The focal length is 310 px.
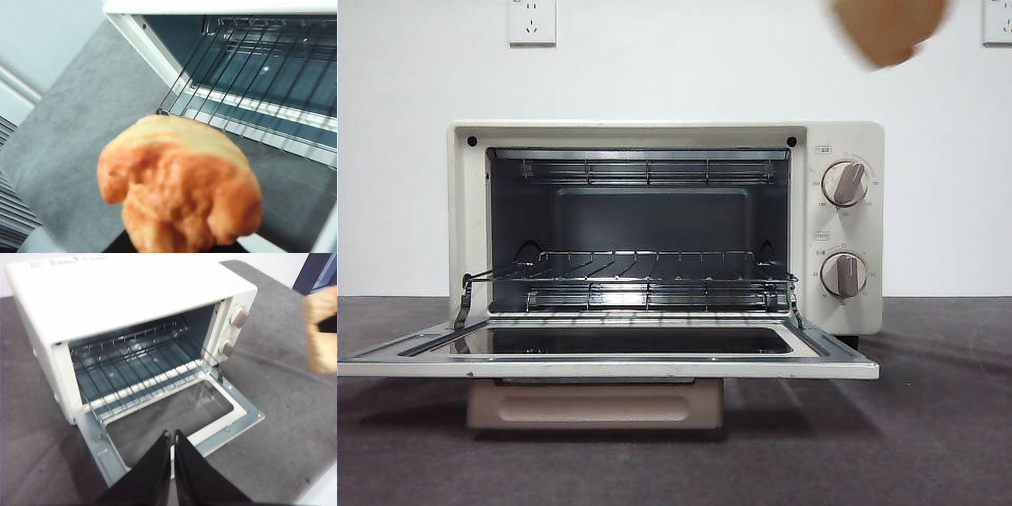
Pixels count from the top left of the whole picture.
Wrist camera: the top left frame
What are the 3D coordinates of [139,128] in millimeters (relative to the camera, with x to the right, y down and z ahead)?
(-9, 1, 94)

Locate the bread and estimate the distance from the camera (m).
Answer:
(178, 196), 0.077 m

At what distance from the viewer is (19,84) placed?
133.7cm

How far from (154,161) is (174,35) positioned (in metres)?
0.35

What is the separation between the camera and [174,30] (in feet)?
1.32

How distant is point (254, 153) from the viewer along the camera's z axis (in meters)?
0.39

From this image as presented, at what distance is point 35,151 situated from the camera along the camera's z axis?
696 mm

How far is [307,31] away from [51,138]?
538 mm

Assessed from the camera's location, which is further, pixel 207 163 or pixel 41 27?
pixel 41 27

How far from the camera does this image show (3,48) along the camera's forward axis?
1.28m

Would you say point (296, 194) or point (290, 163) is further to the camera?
point (290, 163)

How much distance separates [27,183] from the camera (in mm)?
643

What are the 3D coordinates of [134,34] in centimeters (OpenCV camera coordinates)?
(-4.0, -10.8, 37.8)

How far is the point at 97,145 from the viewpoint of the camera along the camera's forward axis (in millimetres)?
582

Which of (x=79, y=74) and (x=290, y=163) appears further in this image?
(x=79, y=74)

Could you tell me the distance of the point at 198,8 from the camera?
0.26 metres

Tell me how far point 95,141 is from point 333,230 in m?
0.42

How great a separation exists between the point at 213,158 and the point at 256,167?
314mm
